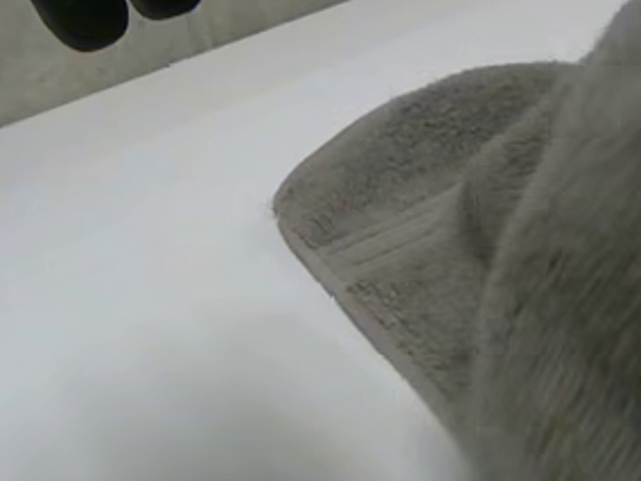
I need to know if the point at (405, 391) is closer than 0.1 meters to the camera. True or false? Answer: false
I need to know if the point at (452, 46) is closer than 0.4 meters to the camera. True or false? Answer: false
I need to know if the point at (161, 28) is closer than 2 meters to the camera. True or false? Answer: true
I need to know if the point at (82, 211) is closer than 1.1 meters to the camera. True or false? Answer: true
